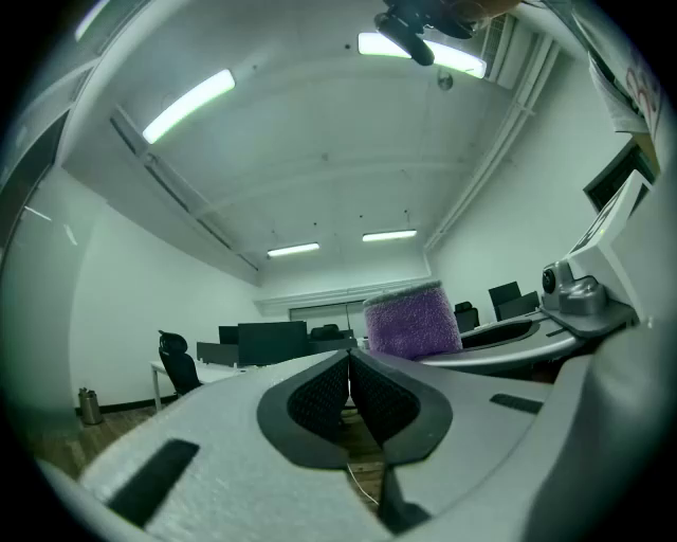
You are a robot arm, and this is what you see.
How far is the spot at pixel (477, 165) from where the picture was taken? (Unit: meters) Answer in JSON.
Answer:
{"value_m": 2.11}
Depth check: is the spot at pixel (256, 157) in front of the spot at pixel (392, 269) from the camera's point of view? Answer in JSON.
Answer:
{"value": true}
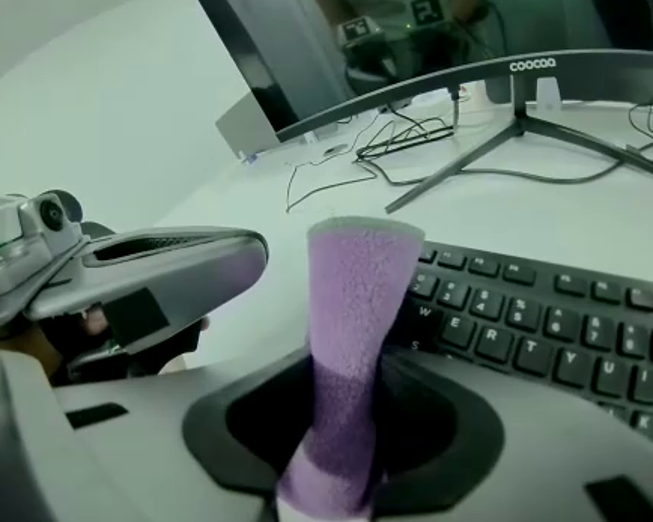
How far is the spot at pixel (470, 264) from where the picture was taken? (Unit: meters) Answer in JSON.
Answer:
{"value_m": 0.12}
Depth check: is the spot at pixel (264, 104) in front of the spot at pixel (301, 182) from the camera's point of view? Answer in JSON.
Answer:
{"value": true}
